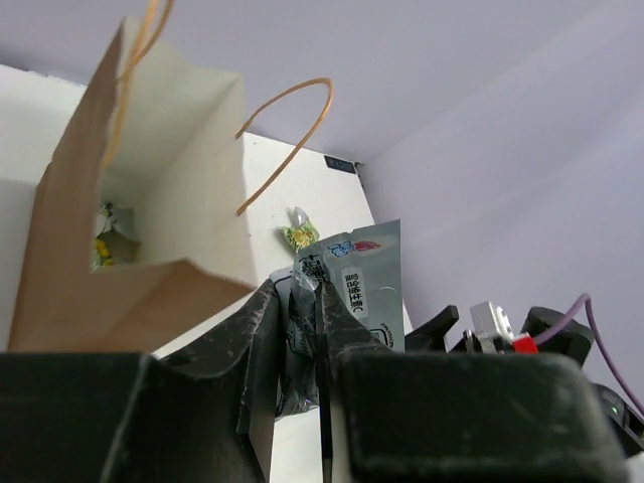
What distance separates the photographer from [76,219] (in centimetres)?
24.7

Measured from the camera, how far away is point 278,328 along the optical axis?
0.122 m

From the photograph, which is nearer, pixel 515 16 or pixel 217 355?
pixel 217 355

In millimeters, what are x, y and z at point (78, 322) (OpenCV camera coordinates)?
(-166, 54, 276)

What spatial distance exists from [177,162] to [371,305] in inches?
13.75

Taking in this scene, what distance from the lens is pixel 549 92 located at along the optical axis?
75.6cm

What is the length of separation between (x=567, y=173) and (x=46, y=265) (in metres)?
0.823

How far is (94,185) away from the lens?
229mm

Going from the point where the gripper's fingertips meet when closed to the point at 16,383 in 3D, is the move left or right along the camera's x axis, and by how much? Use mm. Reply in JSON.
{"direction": "left", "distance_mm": 20}

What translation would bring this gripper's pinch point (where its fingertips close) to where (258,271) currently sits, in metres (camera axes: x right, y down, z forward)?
(-0.085, 0.025, 0.489)

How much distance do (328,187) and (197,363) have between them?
0.818m

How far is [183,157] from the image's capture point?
1.380 ft

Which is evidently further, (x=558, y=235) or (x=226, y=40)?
(x=558, y=235)

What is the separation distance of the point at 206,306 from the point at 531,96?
783mm

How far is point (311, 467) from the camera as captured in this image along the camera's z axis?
55.9 centimetres

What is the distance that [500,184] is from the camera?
2.673ft

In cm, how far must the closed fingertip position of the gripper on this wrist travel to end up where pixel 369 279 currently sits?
2.6

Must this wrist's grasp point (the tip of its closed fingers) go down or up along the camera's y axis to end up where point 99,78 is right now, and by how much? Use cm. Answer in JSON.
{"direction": "up", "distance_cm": 14.8}

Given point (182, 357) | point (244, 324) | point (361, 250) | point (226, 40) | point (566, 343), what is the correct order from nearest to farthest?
point (182, 357) → point (244, 324) → point (361, 250) → point (566, 343) → point (226, 40)

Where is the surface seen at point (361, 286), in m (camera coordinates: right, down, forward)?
(0.017, 0.015, 0.146)

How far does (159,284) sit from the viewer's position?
253 millimetres

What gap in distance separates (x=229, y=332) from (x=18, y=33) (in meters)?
0.570

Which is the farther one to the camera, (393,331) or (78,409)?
(393,331)

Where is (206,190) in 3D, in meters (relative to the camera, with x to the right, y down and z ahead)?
(-0.096, -0.049, 0.353)

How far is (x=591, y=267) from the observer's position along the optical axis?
709mm

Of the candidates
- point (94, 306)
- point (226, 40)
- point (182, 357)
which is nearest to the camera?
point (182, 357)

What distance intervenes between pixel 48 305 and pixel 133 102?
0.642 feet
